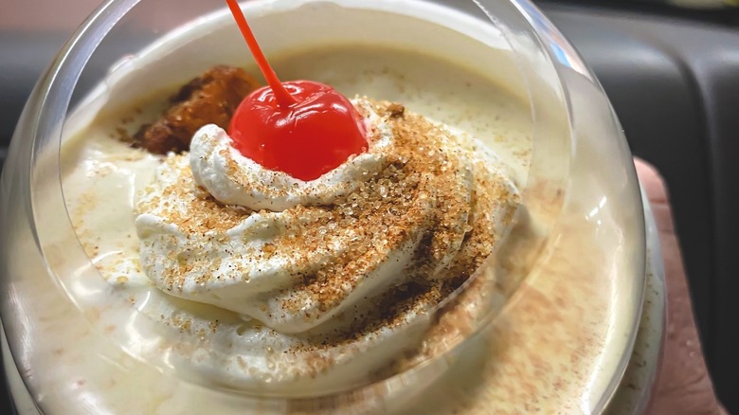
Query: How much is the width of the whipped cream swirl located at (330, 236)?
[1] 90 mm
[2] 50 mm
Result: 2
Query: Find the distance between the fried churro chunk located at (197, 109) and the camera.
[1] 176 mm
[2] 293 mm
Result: 1
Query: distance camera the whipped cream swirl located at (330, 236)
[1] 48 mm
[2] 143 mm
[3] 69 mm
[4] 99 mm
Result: 2
